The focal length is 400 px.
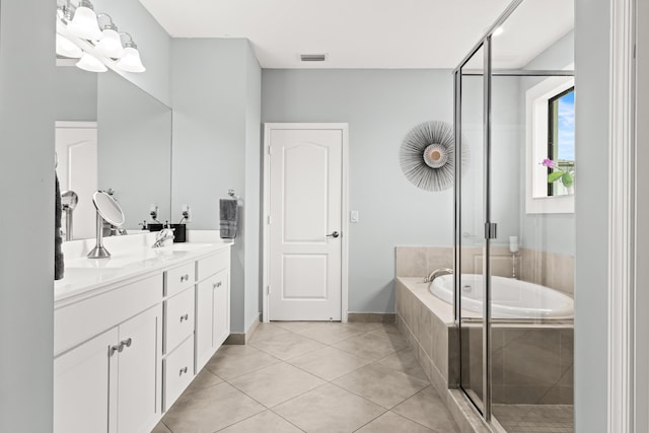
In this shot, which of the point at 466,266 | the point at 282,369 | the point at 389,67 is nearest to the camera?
the point at 466,266

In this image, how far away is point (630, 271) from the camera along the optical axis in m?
0.88

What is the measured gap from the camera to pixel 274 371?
287 centimetres

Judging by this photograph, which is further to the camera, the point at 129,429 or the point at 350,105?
the point at 350,105

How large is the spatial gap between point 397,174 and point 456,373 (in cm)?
230

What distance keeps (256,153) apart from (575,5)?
310 cm

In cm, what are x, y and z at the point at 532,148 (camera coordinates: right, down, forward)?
(78, -25, 151)

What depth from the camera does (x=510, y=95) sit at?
66.7 inches

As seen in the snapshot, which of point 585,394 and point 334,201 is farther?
point 334,201

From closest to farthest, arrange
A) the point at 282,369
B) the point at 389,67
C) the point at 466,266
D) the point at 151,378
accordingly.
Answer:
the point at 151,378
the point at 466,266
the point at 282,369
the point at 389,67

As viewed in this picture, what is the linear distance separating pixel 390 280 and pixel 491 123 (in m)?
2.57

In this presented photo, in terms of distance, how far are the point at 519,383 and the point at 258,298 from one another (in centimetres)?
287

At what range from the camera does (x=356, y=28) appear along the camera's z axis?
10.8 feet

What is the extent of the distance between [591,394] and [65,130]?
2372 millimetres

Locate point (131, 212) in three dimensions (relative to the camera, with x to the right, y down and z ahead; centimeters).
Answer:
(-132, -3, 276)

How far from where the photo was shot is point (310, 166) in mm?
4191

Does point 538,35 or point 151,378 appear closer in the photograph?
point 538,35

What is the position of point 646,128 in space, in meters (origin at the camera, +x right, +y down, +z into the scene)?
(0.69, -0.19, 0.87)

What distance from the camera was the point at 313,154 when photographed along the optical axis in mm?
4191

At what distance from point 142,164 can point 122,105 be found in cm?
45

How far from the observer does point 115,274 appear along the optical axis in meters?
1.57

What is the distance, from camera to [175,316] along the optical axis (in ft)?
7.13

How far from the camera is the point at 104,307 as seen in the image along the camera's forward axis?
4.69ft
